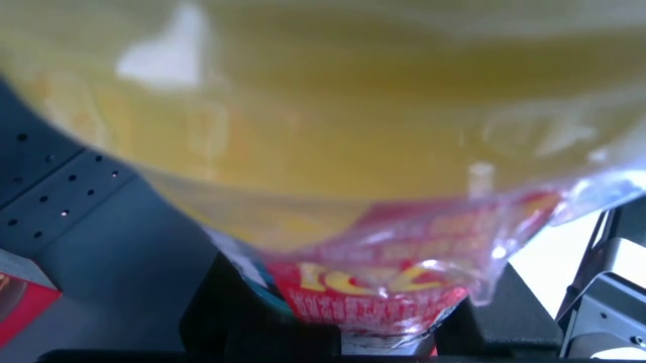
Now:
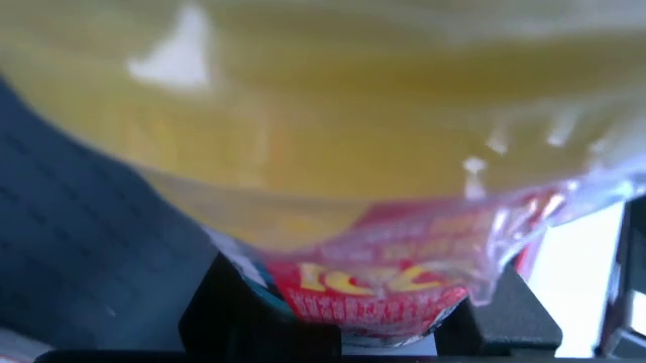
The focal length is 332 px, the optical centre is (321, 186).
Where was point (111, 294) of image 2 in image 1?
[57, 193]
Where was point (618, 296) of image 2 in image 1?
[602, 241]
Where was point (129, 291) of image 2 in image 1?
[80, 193]
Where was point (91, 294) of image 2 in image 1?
[31, 190]
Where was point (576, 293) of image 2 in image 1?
[561, 236]
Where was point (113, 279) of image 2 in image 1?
[59, 176]
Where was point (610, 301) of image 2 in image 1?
[593, 245]
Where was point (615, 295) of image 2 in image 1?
[599, 240]
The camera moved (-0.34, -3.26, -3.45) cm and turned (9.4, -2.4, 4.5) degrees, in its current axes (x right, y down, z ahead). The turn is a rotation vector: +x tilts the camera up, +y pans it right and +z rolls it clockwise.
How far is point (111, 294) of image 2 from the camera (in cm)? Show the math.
In image 1: (57, 193)
Lens distortion: small
With the camera's turn undone = (57, 193) rotated by (-9.4, 2.4, -4.5) degrees = (77, 267)
Disparity in x = 77 - 111 = -34 px
Pixels from centre = 77 - 321 = -244 px
Depth = (focal length * move right - pixels from centre * move ahead) / disparity = (332 * (-0.34) - (-244) * (-3.45)) / (-34) = (-112.88 - 841.8) / (-34) = -954.68 / (-34) = 28.1 cm
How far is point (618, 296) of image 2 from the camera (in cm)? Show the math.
In image 1: (602, 241)
Lens distortion: small
With the camera's turn undone = (602, 241) rotated by (-9.4, 2.4, -4.5) degrees = (644, 277)
Disparity in x = 644 - 618 = 26 px
Pixels from centre = 644 - 321 = 323 px
Depth = (focal length * move right - pixels from centre * move ahead) / disparity = (332 * (-0.34) - 323 * (-3.45)) / 26 = (-112.88 - (-1114.35)) / 26 = 1001.47 / 26 = 38.5 cm
